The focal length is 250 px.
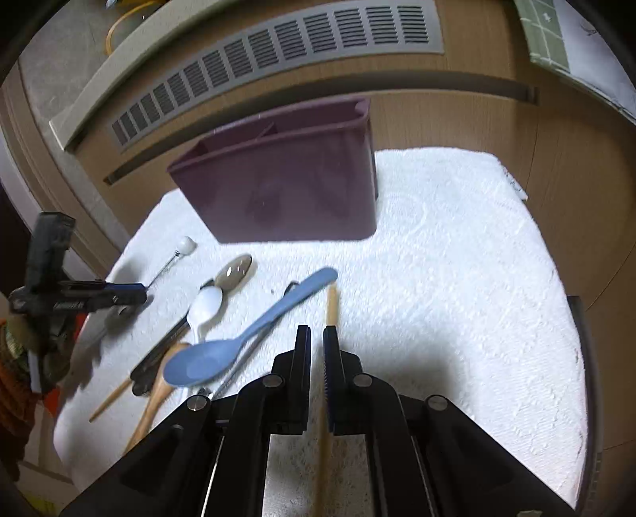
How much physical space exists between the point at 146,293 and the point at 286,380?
24.0 cm

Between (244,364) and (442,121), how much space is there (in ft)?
1.157

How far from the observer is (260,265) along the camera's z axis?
22.1cm

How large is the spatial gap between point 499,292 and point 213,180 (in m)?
0.243

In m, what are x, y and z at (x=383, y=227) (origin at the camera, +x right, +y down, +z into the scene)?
(0.060, -0.038, 0.213)

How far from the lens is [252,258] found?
23.0cm

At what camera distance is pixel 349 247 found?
0.208m

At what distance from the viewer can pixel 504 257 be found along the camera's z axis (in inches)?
6.12

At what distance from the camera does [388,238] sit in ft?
0.664

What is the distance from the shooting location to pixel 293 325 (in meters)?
0.173

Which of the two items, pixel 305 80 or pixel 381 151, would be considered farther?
pixel 381 151

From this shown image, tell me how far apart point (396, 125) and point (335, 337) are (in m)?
0.290

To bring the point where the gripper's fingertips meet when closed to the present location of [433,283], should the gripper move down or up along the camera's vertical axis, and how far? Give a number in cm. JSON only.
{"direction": "up", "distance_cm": 2.7}

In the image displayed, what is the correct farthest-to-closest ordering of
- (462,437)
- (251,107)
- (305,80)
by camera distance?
(251,107), (305,80), (462,437)

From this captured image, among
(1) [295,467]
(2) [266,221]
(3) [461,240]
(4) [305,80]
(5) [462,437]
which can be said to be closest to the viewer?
(5) [462,437]

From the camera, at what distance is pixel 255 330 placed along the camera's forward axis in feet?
0.562

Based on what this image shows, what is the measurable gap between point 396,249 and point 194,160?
0.184 meters

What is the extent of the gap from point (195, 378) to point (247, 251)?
13.4 cm

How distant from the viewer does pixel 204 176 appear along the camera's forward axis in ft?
0.601

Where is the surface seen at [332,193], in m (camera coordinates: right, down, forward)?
(0.012, -0.056, 0.176)

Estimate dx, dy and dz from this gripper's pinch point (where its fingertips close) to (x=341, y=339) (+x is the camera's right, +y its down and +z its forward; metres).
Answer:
(0.015, 0.010, 0.029)

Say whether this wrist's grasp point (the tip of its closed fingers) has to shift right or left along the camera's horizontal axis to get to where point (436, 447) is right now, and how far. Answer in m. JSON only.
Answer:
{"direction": "right", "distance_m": 0.032}

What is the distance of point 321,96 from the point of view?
0.860 ft

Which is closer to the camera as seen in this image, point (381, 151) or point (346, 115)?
point (346, 115)

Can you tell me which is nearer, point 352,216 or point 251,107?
point 352,216

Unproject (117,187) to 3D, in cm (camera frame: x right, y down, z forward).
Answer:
(-48.6, -20.1, 42.5)

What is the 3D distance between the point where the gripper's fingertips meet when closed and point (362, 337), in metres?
0.040
